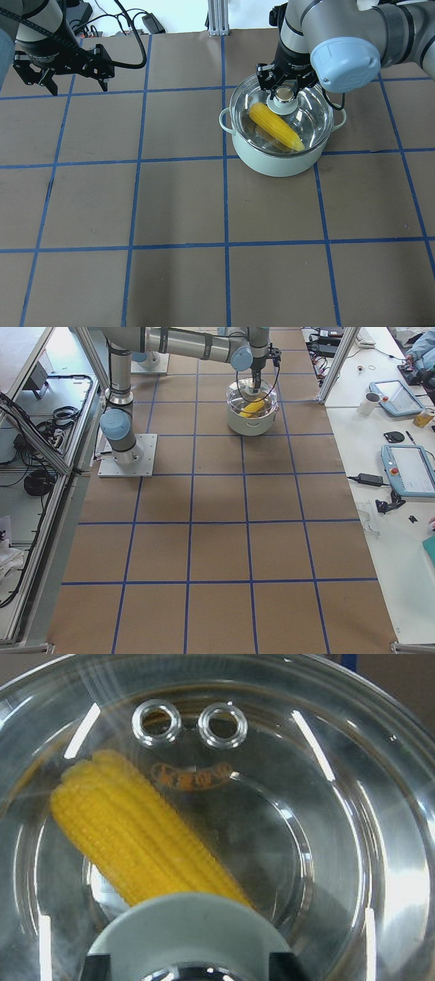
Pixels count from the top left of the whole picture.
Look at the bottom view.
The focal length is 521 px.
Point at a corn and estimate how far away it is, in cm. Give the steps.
Position in the image: (137, 846)
Edges: (111, 883), (182, 818)
Size in pixels = sqrt((182 - 111)^2 + (883 - 818)^2) = 96 px
Actual size: about 4.7 cm
Distance from the camera = focal length * actual size / size in pixels = 521 * 4.7 / 96 = 25.5 cm
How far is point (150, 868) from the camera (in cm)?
25.0
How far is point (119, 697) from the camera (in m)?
0.227
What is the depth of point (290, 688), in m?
0.218
